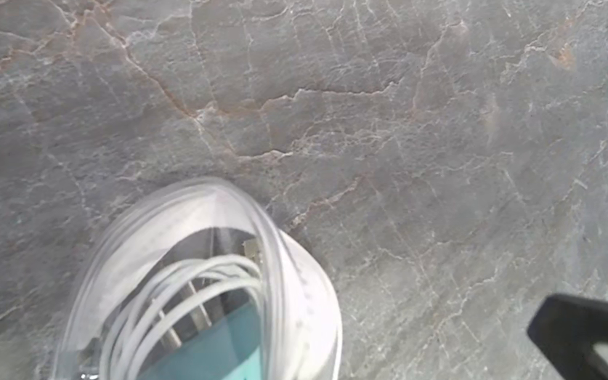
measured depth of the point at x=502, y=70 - 27 centimeters
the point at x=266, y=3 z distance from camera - 20 centimeters
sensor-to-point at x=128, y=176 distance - 16 centimeters
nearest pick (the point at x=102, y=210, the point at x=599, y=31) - the point at x=102, y=210
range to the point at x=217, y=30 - 19 centimeters
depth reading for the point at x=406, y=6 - 24 centimeters
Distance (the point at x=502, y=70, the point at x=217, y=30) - 16 centimeters
